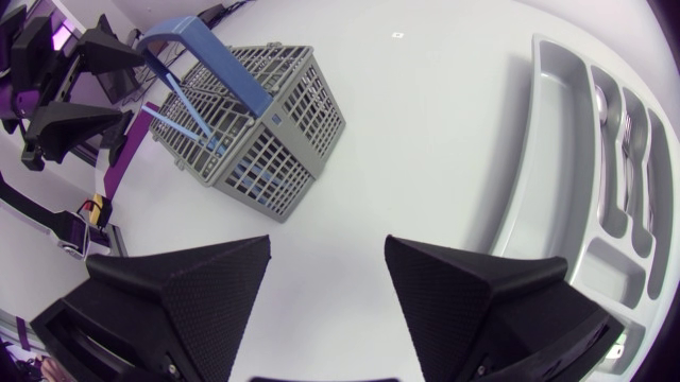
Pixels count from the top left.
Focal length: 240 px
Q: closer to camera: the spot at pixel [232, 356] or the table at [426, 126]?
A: The spot at pixel [232, 356] is closer to the camera.
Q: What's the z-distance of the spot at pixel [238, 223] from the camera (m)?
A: The spot at pixel [238, 223] sits about 0.287 m away.
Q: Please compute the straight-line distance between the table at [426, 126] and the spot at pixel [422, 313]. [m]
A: Best guess: 0.222 m.
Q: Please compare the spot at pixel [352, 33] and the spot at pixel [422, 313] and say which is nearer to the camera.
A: The spot at pixel [422, 313], by the look of it.
